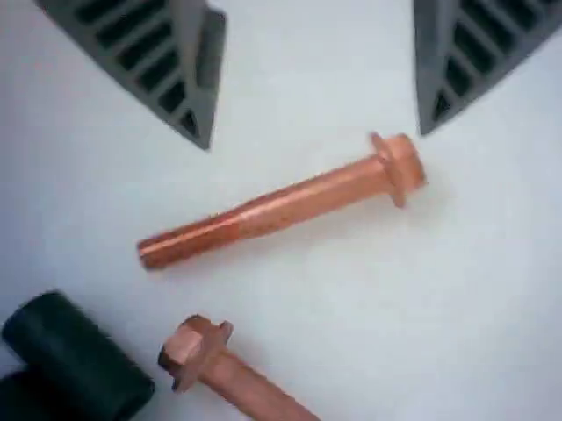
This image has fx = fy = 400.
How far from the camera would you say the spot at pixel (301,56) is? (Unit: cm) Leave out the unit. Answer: 21.9
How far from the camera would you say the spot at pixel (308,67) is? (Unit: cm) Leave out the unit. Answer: 22.0
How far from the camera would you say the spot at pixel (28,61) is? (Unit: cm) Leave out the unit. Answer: 23.1
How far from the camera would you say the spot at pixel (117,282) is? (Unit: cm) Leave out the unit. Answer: 25.6
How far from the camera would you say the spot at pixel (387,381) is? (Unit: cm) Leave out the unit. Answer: 25.9
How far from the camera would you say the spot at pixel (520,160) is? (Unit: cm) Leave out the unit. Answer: 22.3
